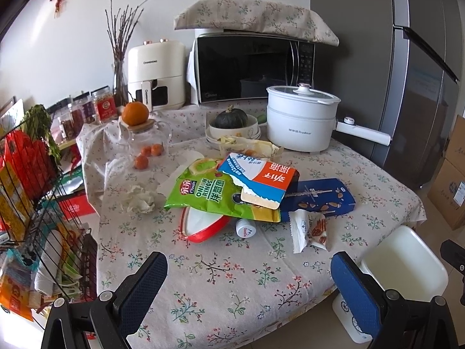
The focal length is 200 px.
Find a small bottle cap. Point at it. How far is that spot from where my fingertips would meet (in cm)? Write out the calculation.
Where the fingertips would meet: at (250, 248), depth ~ 13.1 cm
Small bottle cap: at (245, 228), depth ~ 32.4 cm
Ahead = object depth - fingertip depth = 32.4 - 13.1 = 19.3 cm
Right of the fingertips ~ -0.8 cm
Down from the fingertips ~ 1.7 cm
Distance = sqrt(ahead**2 + right**2 + down**2) = sqrt(19.3**2 + (-0.8)**2 + 1.7**2) = 19.4 cm
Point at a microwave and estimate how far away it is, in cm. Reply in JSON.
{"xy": [253, 67], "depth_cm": 63.2}
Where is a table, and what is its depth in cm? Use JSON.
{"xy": [224, 282], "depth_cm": 28.6}
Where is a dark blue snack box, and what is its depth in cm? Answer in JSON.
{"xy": [320, 197], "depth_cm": 38.8}
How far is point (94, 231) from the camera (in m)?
0.758
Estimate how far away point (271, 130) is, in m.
0.629
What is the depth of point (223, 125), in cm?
58.7
